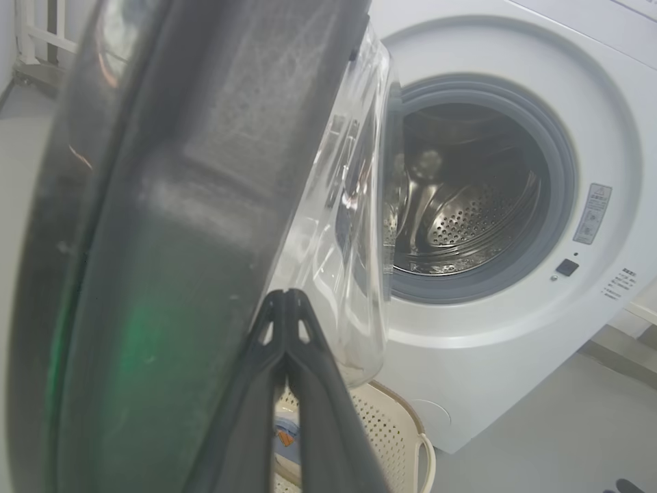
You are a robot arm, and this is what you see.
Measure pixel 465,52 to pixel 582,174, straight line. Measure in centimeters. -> Around 20.9cm
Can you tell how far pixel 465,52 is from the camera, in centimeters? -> Around 40.5cm
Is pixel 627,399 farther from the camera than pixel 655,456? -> Yep
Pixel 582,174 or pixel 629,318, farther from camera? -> Pixel 629,318
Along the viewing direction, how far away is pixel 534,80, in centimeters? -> Around 40.8cm
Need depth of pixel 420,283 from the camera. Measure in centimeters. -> Around 56.8cm
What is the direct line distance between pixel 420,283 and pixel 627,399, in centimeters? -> Around 109.8cm
